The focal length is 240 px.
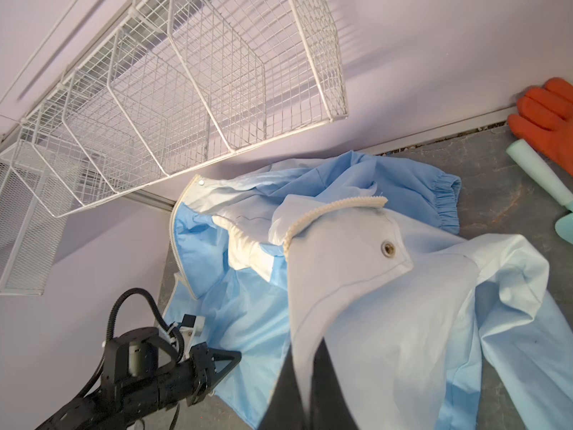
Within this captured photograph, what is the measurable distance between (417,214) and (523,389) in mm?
223

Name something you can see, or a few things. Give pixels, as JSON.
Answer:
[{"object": "snap button", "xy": [387, 248]}]

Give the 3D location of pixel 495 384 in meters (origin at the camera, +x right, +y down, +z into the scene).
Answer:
(0.277, 0.211, 0.302)

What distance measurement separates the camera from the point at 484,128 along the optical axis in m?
0.38

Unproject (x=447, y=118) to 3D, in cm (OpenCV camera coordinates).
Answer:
(29.2, -16.4, 41.0)

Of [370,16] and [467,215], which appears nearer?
[370,16]

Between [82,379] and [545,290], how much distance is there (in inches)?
36.33

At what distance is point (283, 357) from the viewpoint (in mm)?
78

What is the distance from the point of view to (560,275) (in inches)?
11.40

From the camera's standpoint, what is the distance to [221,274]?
57.6cm

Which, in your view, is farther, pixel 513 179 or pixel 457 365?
pixel 513 179

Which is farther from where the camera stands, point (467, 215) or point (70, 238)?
point (70, 238)

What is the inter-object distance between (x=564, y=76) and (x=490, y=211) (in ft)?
0.67

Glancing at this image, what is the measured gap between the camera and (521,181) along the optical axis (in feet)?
1.10

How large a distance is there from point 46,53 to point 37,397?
66.0 centimetres

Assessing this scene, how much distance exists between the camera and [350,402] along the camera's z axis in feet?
0.37

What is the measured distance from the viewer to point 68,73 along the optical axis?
0.36m

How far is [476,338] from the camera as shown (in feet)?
0.95
